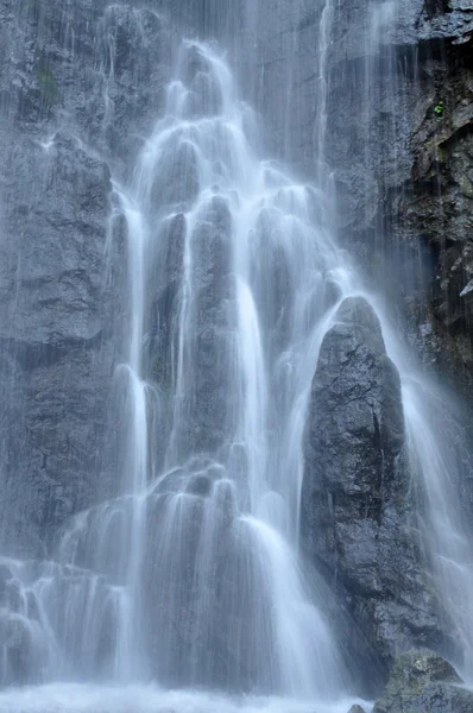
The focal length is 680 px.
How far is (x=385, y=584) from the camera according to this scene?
1231 centimetres

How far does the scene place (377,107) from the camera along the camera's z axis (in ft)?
67.2

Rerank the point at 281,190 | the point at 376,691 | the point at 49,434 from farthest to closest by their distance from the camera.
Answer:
the point at 281,190, the point at 49,434, the point at 376,691

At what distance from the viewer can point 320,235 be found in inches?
746

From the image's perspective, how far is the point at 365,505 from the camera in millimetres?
12961

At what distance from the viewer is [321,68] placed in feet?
74.5

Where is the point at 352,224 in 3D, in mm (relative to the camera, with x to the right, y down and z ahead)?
(3310, -3786, 19422)

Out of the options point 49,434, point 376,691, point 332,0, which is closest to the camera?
point 376,691

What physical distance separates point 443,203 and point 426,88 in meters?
3.96

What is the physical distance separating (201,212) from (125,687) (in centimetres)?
1168

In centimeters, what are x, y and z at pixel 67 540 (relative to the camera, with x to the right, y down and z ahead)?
(-362, 392, 1452)

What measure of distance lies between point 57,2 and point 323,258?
1308cm

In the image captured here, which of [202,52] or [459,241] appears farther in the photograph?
[202,52]

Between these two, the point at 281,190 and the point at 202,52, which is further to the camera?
the point at 202,52

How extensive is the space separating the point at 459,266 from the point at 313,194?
527cm

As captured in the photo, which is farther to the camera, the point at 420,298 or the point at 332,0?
the point at 332,0

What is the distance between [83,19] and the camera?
22.9m

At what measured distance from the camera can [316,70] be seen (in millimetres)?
22828

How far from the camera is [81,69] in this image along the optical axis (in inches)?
874

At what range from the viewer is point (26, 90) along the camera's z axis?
20703 millimetres

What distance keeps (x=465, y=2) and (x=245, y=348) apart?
38.1ft

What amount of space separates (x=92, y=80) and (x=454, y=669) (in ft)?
65.1

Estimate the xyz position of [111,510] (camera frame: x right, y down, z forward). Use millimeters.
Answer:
(-2656, 3260, 14398)
